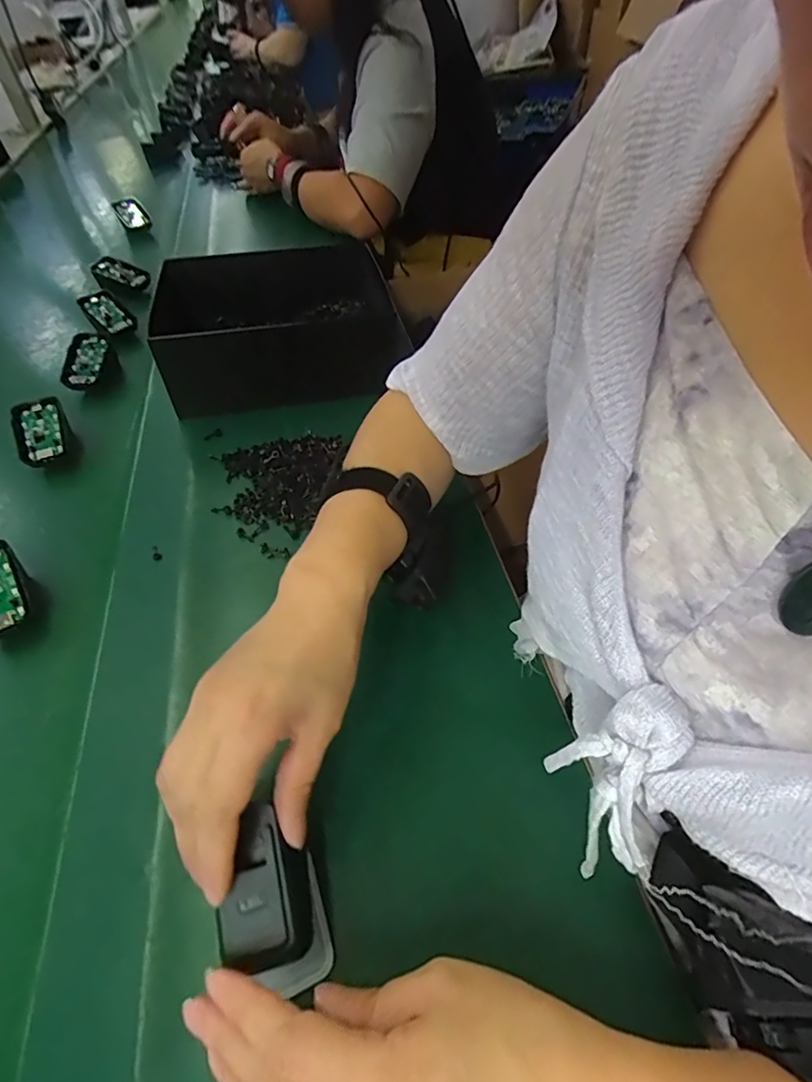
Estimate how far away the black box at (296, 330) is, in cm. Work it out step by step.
Endpoints: (149, 346), (398, 314)
True size ~ 28.3 cm
Size in the image = sqrt((398 - 149)**2 + (346 - 314)**2) = 251 px
Focal length ~ 520 px
Depth = focal length * true size / size in the image = 520 * 28.3 / 251 = 58.6 cm
